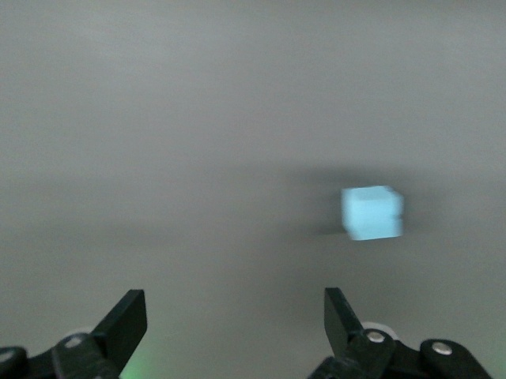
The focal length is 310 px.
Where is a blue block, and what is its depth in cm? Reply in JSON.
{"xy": [371, 212], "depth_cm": 44.0}
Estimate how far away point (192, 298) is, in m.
0.550
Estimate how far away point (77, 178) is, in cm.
49.6
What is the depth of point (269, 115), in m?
0.456
